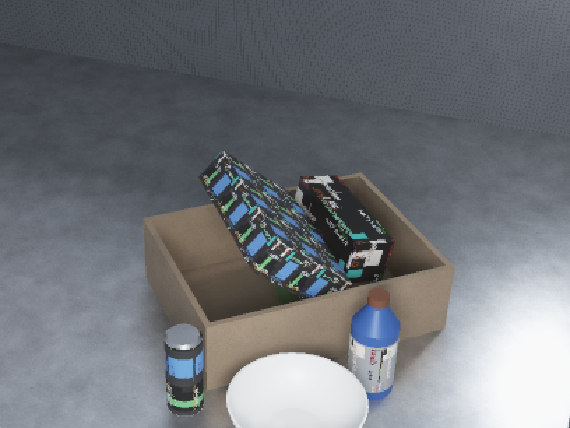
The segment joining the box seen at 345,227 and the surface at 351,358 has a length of 22 cm.
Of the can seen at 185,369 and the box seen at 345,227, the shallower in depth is the can.
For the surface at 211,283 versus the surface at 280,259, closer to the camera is the surface at 280,259.
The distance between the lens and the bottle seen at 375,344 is 135 cm.
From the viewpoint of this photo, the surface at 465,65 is 209 cm away.
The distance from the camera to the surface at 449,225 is 180 cm.
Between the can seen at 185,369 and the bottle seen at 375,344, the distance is 27 cm.
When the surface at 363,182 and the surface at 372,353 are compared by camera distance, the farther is the surface at 363,182.
